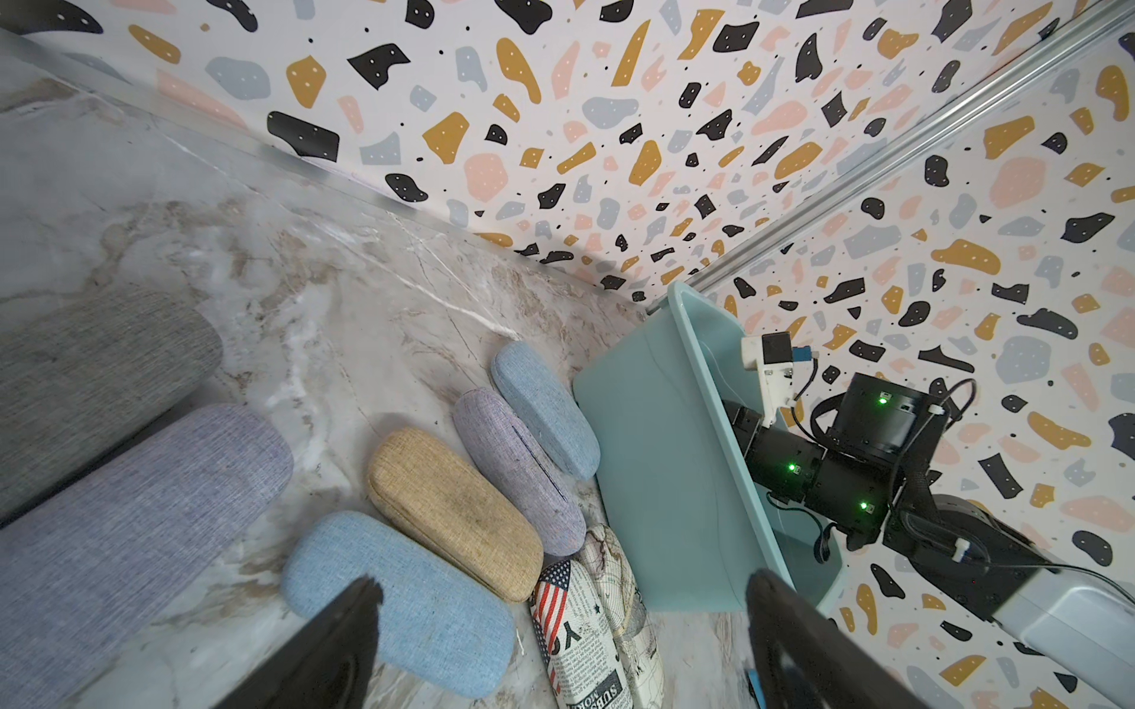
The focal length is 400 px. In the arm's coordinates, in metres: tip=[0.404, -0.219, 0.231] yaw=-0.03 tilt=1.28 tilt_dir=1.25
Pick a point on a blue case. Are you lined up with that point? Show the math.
Blue case: pixel (399, 589)
Where the gripper would land if it went straight down: (283, 664)
Offset right in the image ≈ 0.041 m
Offset up in the image ≈ 0.036 m
Image right, in the arm's axes = (cos(yaw), sin(yaw)) = (cos(-0.03), sin(-0.03)) = (1.000, -0.030)
Image up, in the arm's axes = (-sin(yaw), cos(yaw)) = (0.030, 1.000)
Move = offset right · image right + offset up · image up = 0.041 · (1.000, -0.030) + 0.036 · (0.030, 1.000) = (0.042, 0.035) m
Goal = tip + move = (0.404, -0.219) + (0.042, 0.035) = (0.446, -0.184) m
Distance to move = √(0.042² + 0.035²) = 0.055 m
Lined up (within 0.02 m)? 0.055 ≥ 0.02, so no
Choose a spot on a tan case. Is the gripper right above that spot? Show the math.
Tan case: pixel (454, 510)
Where the gripper would land if it went straight down: (283, 664)
Offset right in the image ≈ 0.066 m
Offset up in the image ≈ 0.088 m
Image right, in the arm's axes = (cos(yaw), sin(yaw)) = (cos(-0.03), sin(-0.03)) = (1.000, -0.030)
Image up, in the arm's axes = (-sin(yaw), cos(yaw)) = (0.030, 1.000)
Move = offset right · image right + offset up · image up = 0.066 · (1.000, -0.030) + 0.088 · (0.030, 1.000) = (0.069, 0.086) m
Goal = tip + move = (0.404, -0.219) + (0.069, 0.086) = (0.473, -0.133) m
Distance to move = √(0.069² + 0.086²) = 0.110 m
Lined up (within 0.02 m)? 0.110 ≥ 0.02, so no
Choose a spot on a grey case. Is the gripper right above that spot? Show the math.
Grey case: pixel (93, 380)
Where the gripper would land if it went straight down: (283, 664)
Offset right in the image ≈ -0.129 m
Offset up in the image ≈ 0.091 m
Image right, in the arm's axes = (cos(yaw), sin(yaw)) = (cos(-0.03), sin(-0.03)) = (1.000, -0.030)
Image up, in the arm's axes = (-sin(yaw), cos(yaw)) = (0.030, 1.000)
Move = offset right · image right + offset up · image up = -0.129 · (1.000, -0.030) + 0.091 · (0.030, 1.000) = (-0.126, 0.095) m
Goal = tip + move = (0.404, -0.219) + (-0.126, 0.095) = (0.278, -0.124) m
Distance to move = √((-0.126)² + 0.095²) = 0.158 m
Lined up (within 0.02 m)? 0.158 ≥ 0.02, so no
